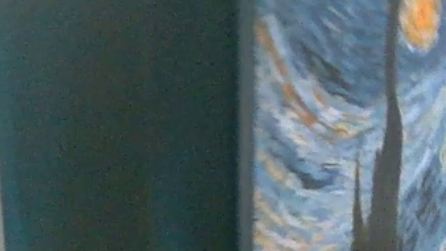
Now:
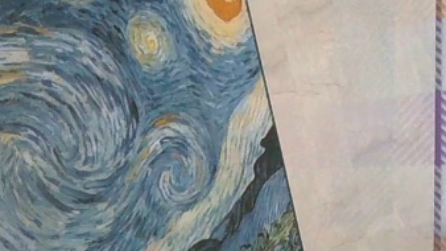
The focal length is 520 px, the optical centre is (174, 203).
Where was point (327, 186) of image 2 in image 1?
out of view
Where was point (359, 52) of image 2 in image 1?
out of view
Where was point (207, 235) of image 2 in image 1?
out of view
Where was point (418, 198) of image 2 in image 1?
out of view
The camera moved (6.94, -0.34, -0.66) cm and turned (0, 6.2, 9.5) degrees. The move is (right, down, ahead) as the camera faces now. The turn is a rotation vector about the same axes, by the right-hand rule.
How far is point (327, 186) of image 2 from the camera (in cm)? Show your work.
Match in image 1: out of view, so can't triangulate
Depth by eye ≈ 36.9 cm
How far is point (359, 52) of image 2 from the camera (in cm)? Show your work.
Match in image 1: out of view, so can't triangulate
Depth by eye ≈ 40.7 cm
